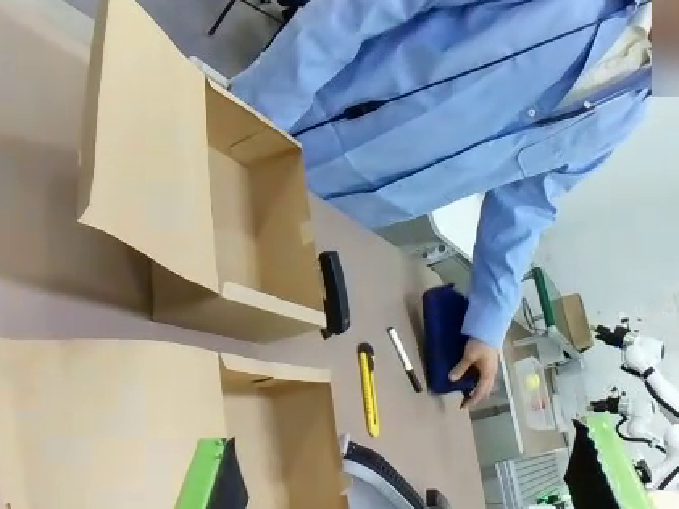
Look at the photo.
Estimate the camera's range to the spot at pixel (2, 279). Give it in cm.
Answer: 39.8 cm
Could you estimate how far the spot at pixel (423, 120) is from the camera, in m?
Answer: 0.830 m
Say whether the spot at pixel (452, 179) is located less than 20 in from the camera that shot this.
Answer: no
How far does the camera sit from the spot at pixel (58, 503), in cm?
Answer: 30.4 cm
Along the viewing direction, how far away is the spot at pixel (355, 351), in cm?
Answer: 86.7 cm
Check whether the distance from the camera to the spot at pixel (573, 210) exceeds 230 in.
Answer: no
